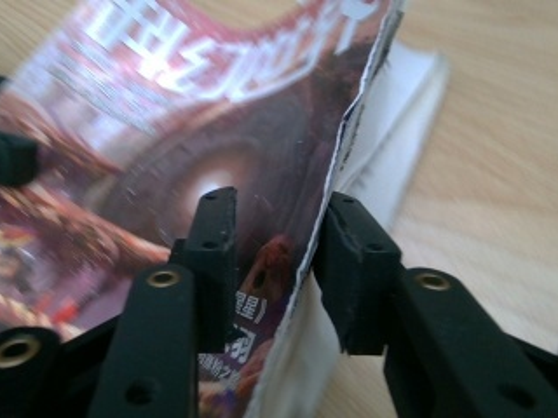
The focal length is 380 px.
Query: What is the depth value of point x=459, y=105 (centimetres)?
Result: 18.2cm.
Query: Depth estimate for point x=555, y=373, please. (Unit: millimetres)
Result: 66mm.
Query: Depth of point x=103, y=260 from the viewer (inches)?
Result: 5.4in.
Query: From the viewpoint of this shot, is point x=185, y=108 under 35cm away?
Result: Yes.
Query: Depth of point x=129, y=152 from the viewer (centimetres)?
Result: 17.2cm.
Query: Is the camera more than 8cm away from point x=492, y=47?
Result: Yes.
